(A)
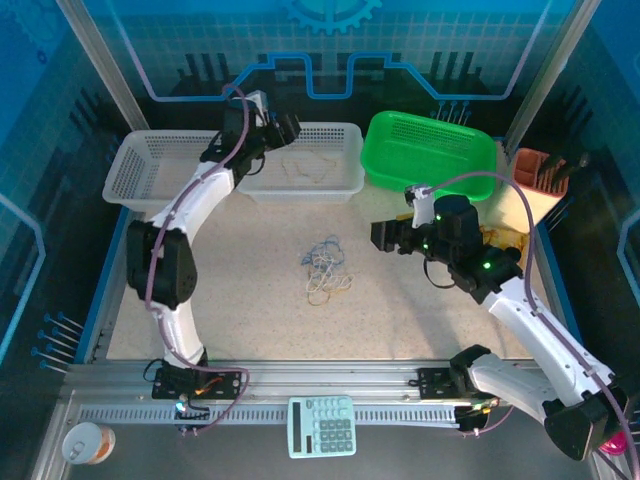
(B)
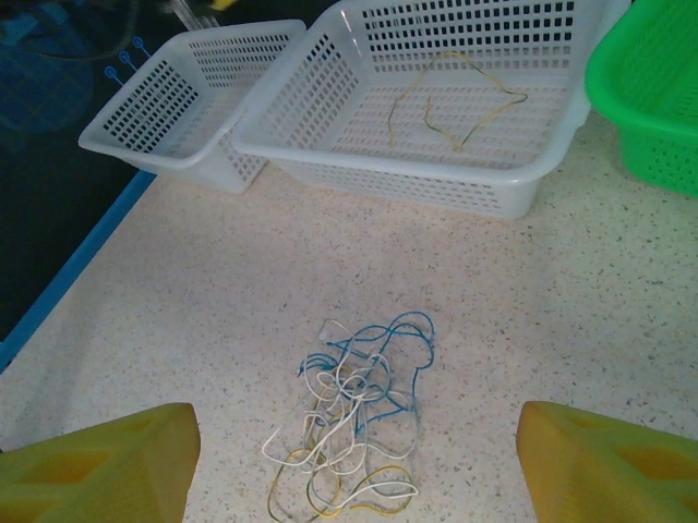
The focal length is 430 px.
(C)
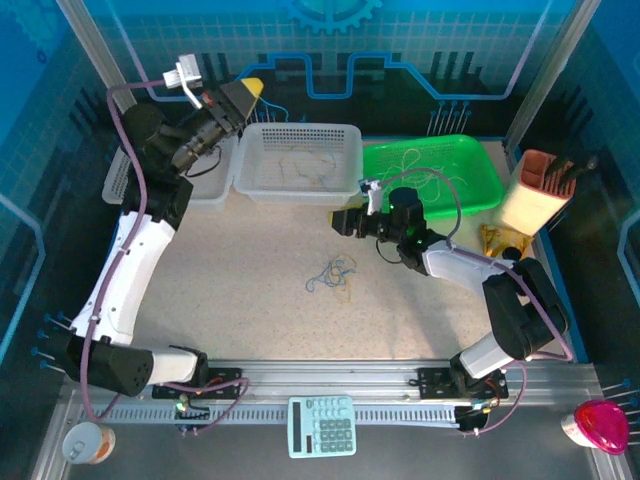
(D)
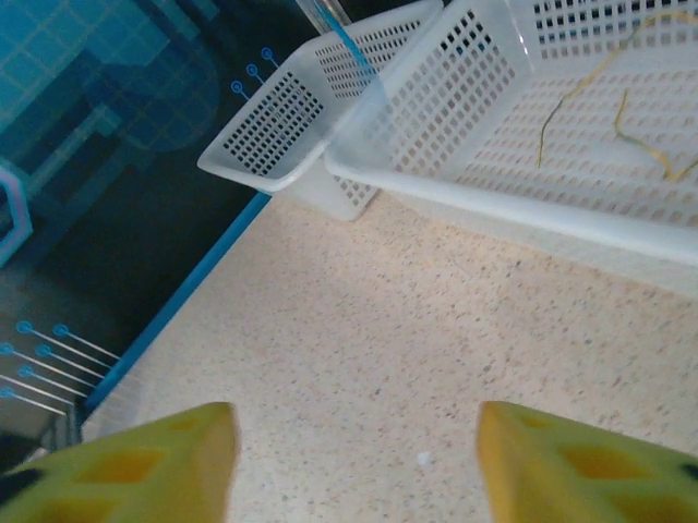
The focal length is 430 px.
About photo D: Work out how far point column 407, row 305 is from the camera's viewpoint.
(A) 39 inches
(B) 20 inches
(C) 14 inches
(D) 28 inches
C
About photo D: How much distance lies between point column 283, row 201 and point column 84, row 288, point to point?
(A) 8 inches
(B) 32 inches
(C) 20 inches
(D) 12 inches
D
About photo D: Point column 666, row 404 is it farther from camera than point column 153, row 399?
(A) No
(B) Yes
A
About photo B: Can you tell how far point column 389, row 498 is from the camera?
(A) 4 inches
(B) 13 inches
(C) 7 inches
B
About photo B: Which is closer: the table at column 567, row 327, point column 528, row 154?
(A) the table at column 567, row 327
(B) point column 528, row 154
A
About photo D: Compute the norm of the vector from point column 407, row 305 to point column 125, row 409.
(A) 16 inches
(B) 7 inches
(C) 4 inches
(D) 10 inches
A
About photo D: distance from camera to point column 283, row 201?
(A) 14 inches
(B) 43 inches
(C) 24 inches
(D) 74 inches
C
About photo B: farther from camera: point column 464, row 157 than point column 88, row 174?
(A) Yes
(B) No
B
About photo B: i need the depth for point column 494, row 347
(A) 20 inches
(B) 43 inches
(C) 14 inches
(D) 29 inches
C
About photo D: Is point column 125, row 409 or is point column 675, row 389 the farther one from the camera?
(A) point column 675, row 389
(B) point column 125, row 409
B
